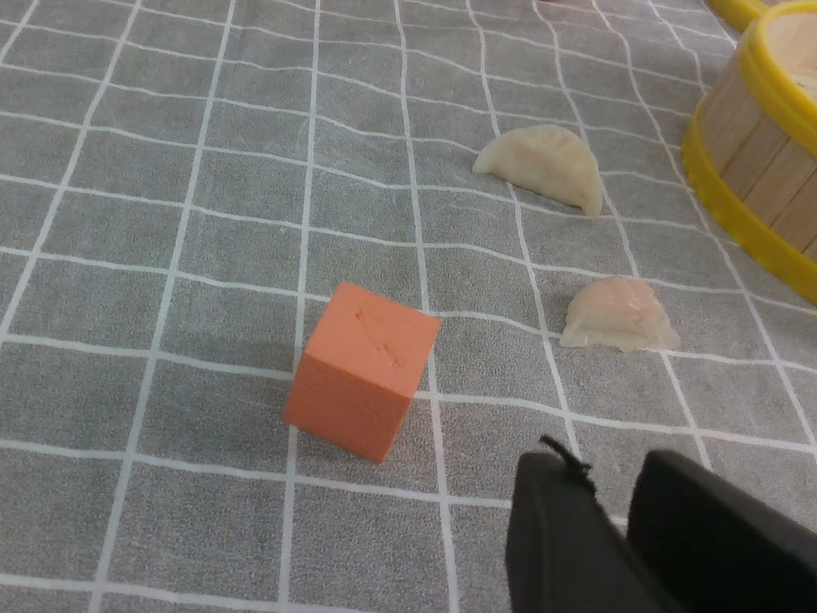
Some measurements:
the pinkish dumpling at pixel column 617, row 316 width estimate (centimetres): 4
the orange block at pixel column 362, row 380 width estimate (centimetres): 3
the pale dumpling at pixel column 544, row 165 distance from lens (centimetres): 36
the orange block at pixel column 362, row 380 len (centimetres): 5
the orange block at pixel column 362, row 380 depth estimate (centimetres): 22
